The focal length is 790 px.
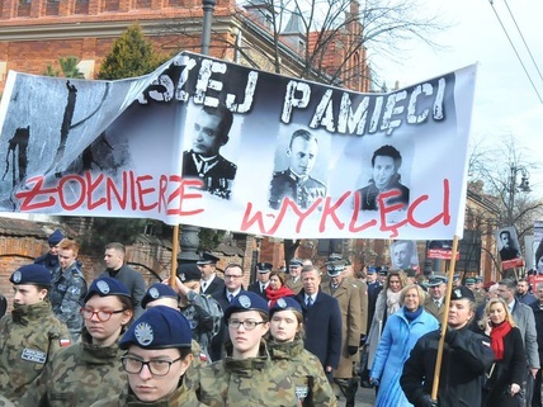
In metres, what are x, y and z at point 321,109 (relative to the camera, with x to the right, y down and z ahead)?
(0.40, -0.74, 6.20)

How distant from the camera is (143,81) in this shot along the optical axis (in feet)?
20.1

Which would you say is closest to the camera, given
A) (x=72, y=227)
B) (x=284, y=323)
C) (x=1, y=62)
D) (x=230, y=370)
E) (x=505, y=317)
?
(x=230, y=370)

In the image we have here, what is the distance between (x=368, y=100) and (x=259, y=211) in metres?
1.26

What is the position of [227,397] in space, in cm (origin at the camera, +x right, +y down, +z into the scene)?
(-21, 96, 390)

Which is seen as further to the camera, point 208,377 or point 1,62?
point 1,62

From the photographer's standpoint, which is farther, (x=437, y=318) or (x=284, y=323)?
(x=437, y=318)

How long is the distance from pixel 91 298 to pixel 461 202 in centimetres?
263

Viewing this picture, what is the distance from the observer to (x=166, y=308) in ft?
10.1

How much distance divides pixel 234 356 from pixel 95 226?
16.5 m

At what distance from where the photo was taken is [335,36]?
22.2 metres

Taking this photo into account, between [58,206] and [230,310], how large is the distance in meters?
2.65

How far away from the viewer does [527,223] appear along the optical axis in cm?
5014

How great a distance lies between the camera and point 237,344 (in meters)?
4.05

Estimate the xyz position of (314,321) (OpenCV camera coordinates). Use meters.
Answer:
(0.49, 1.36, 9.09)

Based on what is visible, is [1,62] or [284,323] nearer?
[284,323]

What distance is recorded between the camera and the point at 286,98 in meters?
6.14

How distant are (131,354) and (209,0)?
8.65 meters

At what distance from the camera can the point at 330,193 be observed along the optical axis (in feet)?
20.0

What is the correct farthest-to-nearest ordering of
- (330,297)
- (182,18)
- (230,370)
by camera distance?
(182,18)
(330,297)
(230,370)

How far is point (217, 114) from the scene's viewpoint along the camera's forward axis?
6.00m

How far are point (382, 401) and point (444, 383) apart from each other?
2775 millimetres

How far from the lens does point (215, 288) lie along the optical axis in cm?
963
